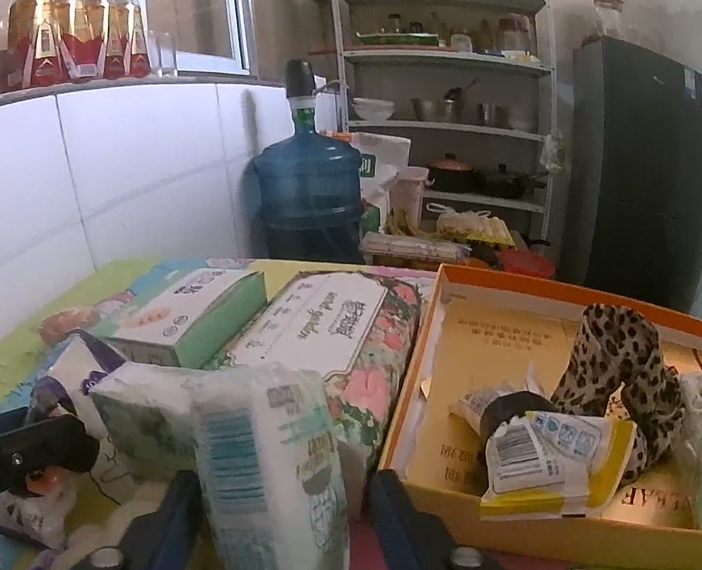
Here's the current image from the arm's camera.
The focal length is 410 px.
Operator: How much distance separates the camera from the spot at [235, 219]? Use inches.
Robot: It's about 36.6 inches away.
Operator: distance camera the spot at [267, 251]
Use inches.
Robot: Roughly 44.1 inches from the viewpoint.
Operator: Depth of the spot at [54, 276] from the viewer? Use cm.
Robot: About 42.4 centimetres from the camera.
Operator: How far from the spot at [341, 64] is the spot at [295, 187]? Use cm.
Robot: Best guess: 113.0 centimetres.
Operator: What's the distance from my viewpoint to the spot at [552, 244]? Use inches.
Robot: 83.3 inches.
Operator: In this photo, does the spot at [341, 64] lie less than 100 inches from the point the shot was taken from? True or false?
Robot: true
